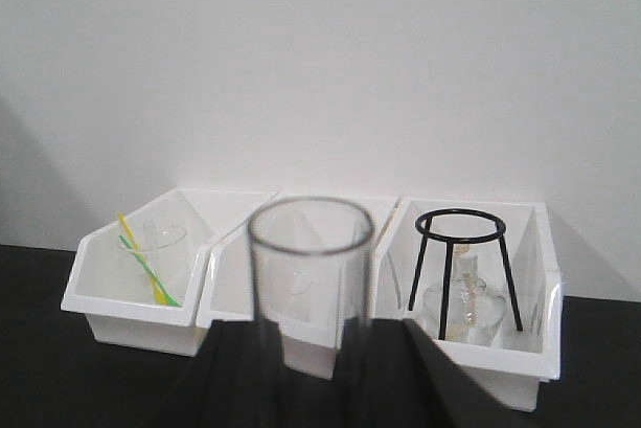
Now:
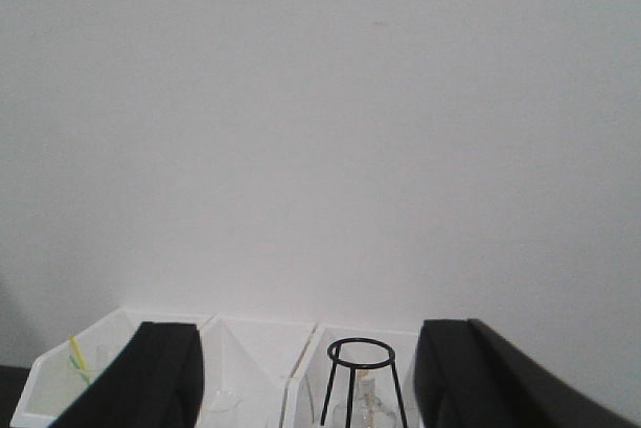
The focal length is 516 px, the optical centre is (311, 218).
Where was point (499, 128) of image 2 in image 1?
out of view
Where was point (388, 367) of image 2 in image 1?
[495, 242]
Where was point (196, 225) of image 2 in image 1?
[250, 83]
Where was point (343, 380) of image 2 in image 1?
[436, 259]
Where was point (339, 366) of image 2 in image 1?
[431, 242]
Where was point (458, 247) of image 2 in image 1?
[593, 86]
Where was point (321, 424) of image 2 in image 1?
[409, 309]
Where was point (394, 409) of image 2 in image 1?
[502, 293]
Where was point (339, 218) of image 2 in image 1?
[428, 59]
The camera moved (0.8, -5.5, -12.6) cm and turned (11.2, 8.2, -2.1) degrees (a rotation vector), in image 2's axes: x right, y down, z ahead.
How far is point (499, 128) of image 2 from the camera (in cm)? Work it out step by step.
Same point in image 1: out of view, so can't triangulate
Estimated depth ~ 66.3 cm
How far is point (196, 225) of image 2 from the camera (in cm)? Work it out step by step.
Same point in image 1: (250, 83)
Lens distortion: small
With the camera's turn undone = (250, 83) rotated by (-11.2, -8.2, 2.1) degrees = (179, 181)
Parallax in y = 181 - 225 = -44 px
Pixels from centre = 181 - 218 = -37 px
Depth = (focal length * move down - pixels from centre * move ahead) / parallax = (516 * (-5.5) - (-37) * (-12.6)) / (-44) = (-2838 - 466.2) / (-44) = -3304.2 / (-44) = 75.1 cm
